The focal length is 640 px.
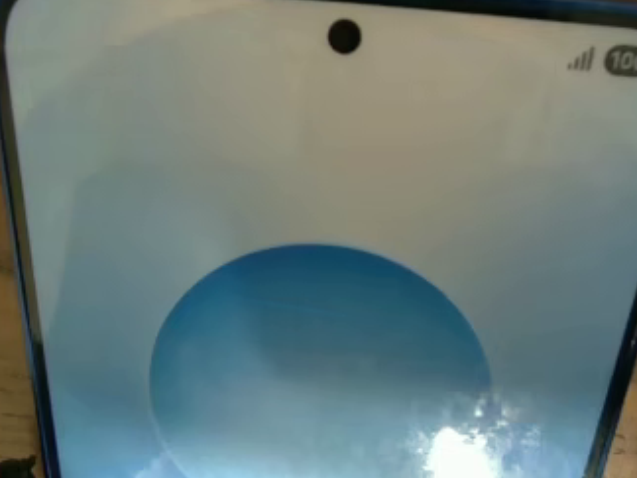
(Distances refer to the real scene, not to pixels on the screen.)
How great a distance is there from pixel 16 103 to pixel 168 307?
0.094 ft

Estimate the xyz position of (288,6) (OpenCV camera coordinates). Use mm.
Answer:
(-3, -24, 67)

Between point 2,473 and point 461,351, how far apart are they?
0.066 meters

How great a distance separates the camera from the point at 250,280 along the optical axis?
0.078m

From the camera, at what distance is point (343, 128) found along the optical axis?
7.1 cm

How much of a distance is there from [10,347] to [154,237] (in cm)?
3.3

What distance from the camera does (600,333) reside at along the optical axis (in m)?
0.077

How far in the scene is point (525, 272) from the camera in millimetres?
75

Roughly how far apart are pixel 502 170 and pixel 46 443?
72mm

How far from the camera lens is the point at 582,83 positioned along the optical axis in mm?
67

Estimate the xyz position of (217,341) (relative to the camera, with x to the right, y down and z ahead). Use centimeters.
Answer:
(-1.3, 1.3, 8.1)

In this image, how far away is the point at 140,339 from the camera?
0.082m

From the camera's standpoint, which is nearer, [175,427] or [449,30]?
[449,30]

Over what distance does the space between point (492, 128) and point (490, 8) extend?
0.012m

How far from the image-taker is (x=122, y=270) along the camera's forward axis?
79 mm

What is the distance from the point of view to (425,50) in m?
0.067

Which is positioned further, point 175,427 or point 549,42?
point 175,427

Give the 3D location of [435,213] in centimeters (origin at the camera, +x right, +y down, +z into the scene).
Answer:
(1.3, -0.3, 7.3)

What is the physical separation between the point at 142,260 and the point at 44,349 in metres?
0.019

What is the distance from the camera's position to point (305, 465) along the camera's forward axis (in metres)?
0.087
